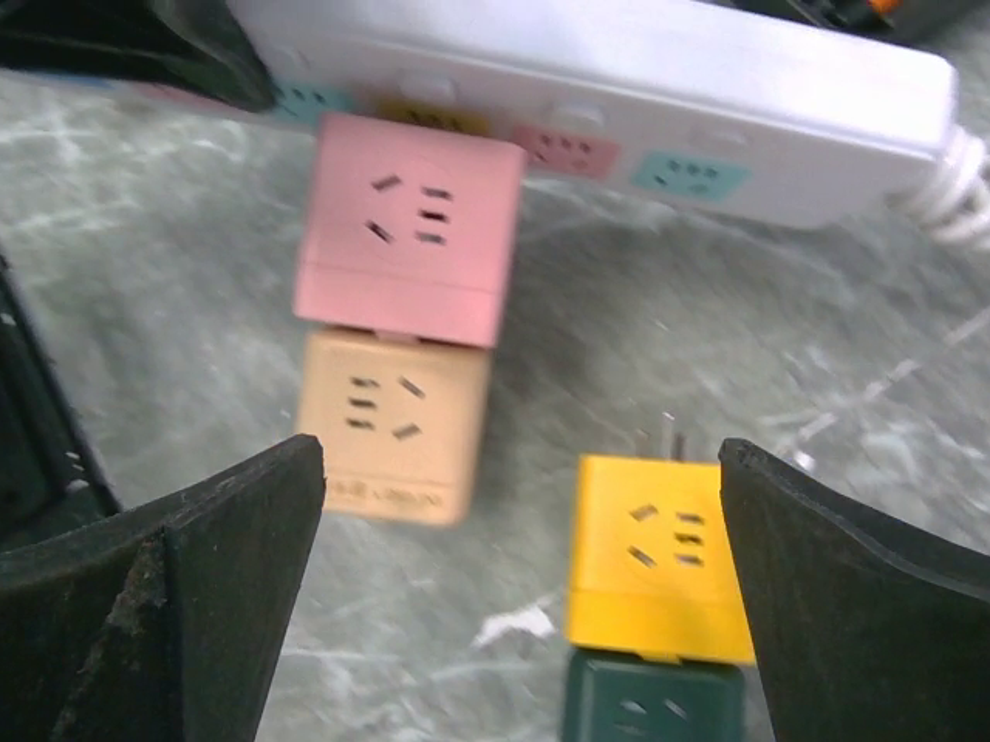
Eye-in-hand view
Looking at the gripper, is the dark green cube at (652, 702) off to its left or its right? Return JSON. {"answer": "right"}
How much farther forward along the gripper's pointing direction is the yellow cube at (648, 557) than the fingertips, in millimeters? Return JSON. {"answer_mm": 8}
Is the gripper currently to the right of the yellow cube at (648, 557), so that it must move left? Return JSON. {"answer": false}
